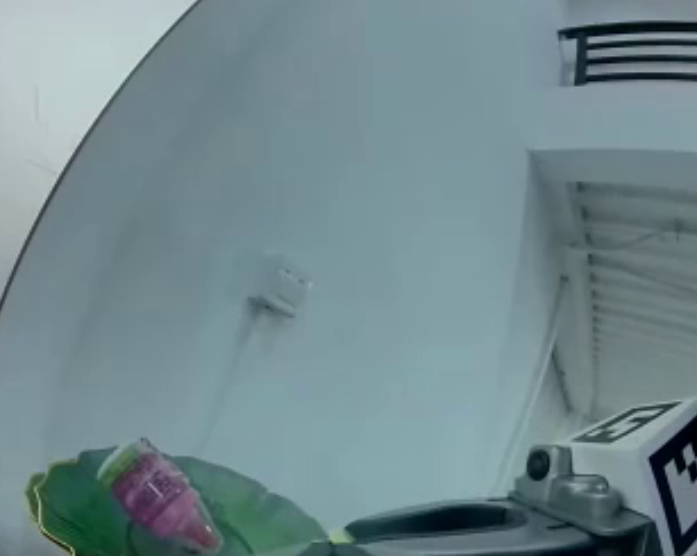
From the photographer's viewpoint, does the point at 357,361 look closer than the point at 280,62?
No

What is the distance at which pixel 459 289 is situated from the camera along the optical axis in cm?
110.8

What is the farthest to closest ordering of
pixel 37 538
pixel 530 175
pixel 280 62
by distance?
1. pixel 530 175
2. pixel 280 62
3. pixel 37 538

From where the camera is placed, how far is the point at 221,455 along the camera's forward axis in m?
0.529

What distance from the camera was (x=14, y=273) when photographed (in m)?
0.318

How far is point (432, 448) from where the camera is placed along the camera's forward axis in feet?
3.603

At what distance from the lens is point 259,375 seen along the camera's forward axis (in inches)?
23.28

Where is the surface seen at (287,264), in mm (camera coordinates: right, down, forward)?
(-107, -26, 605)

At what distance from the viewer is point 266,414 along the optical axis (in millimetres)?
602

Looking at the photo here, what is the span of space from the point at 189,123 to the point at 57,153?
0.635 ft

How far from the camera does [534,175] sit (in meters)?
1.586

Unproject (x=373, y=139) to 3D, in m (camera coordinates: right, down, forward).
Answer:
(0.055, -0.308, 0.772)

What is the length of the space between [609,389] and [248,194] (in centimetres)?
525.7

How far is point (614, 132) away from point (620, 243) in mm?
1011

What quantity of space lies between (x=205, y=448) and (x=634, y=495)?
586mm

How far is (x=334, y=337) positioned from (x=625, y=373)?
4.274 metres

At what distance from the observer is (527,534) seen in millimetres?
113

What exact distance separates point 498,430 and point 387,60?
172.1 cm

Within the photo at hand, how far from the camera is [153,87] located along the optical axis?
435 millimetres

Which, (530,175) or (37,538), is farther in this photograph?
(530,175)

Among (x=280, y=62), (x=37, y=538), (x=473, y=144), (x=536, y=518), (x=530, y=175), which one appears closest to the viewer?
(x=536, y=518)

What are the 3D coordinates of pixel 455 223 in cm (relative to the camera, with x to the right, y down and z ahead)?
(32.1, -17.2, 105.4)
